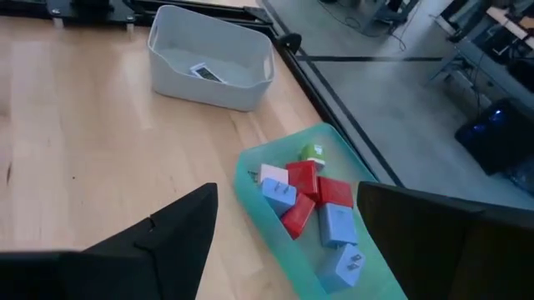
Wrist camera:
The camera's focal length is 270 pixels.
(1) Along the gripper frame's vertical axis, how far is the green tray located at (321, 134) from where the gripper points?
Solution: 3.1 inches down
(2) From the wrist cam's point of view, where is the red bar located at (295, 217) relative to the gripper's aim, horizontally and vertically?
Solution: 1.0 inches to the right, 5.7 inches down
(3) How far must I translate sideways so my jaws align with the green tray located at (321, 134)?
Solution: 3.1 inches to the right
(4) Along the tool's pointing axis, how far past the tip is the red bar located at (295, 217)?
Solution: 7.5 inches
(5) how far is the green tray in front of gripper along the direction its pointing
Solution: 12.9 inches
